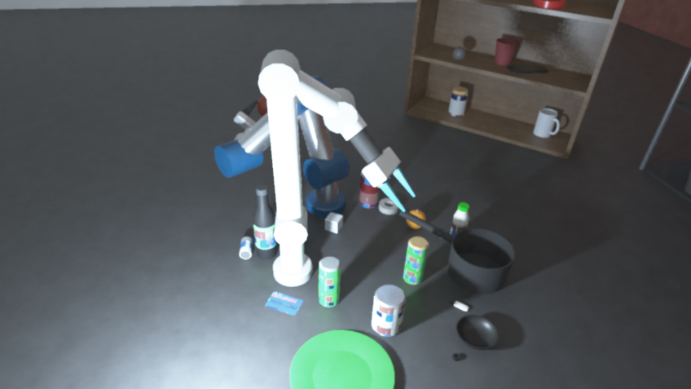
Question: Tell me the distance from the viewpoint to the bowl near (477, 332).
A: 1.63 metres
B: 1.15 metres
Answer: B

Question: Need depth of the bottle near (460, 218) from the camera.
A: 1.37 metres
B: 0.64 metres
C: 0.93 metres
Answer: A

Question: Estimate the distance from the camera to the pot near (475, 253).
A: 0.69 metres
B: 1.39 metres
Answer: B

